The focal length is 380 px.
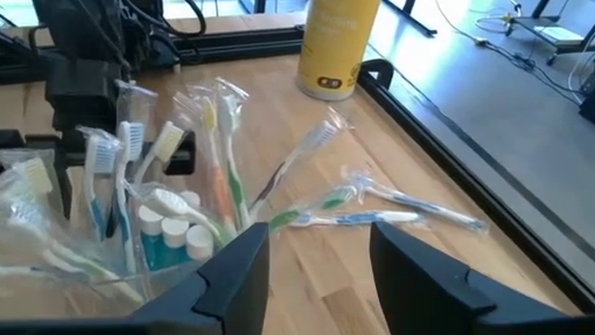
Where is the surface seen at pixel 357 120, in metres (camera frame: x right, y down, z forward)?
(0.099, -0.077, 0.627)

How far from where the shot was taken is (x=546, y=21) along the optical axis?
11.014ft

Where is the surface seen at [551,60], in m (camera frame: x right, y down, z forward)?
(2.030, -0.859, 3.043)

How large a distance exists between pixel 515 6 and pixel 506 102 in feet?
6.10

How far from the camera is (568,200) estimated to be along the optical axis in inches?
74.98

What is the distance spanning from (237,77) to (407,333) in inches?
24.48

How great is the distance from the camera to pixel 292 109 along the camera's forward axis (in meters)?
0.62

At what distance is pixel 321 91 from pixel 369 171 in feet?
0.57

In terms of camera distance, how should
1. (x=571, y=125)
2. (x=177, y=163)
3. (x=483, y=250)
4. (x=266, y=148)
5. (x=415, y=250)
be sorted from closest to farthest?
(x=415, y=250) < (x=177, y=163) < (x=483, y=250) < (x=266, y=148) < (x=571, y=125)

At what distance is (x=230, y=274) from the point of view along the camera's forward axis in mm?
71

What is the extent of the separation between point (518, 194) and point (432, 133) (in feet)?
5.08

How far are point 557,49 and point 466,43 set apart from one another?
685 mm

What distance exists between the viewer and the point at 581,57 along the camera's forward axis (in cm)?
309.2

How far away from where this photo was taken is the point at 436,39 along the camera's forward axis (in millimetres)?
3049

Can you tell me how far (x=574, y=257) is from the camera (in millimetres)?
1649

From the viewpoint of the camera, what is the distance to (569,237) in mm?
1726

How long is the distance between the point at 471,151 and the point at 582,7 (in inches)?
101.53

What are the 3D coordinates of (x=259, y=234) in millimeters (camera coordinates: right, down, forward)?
(-10, 17, 94)

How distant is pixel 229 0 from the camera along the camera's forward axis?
281.2cm

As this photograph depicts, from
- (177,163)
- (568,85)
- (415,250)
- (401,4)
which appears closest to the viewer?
(415,250)

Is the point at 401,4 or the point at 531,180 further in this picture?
the point at 401,4

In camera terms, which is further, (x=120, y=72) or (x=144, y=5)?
(x=144, y=5)

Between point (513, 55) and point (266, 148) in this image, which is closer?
point (266, 148)
